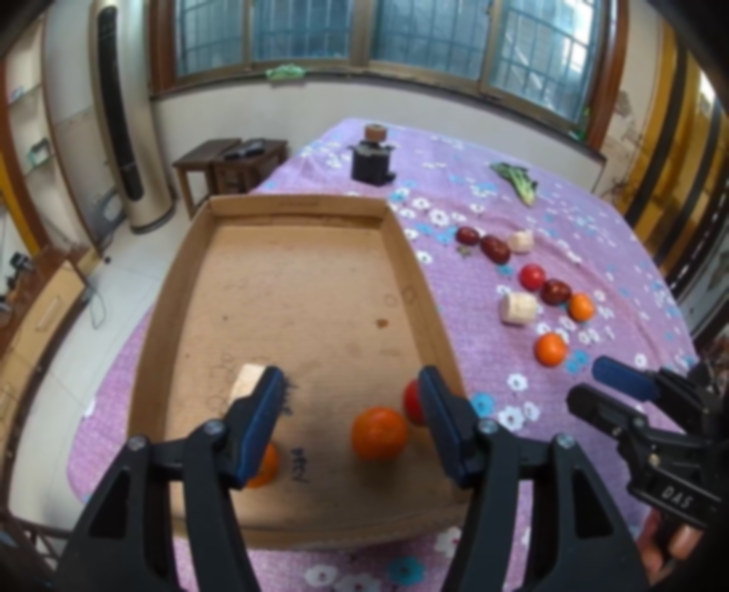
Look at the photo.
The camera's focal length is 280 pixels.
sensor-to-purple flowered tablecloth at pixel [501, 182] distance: 49 centimetres
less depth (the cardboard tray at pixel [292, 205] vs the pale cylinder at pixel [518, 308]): The pale cylinder
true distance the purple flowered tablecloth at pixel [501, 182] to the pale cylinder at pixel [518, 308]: 40 centimetres
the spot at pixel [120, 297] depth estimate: 114 centimetres
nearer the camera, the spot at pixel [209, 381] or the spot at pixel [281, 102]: The spot at pixel [209, 381]
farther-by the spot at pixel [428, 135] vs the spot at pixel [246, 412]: 55 centimetres
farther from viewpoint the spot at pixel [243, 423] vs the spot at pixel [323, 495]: The spot at pixel [323, 495]
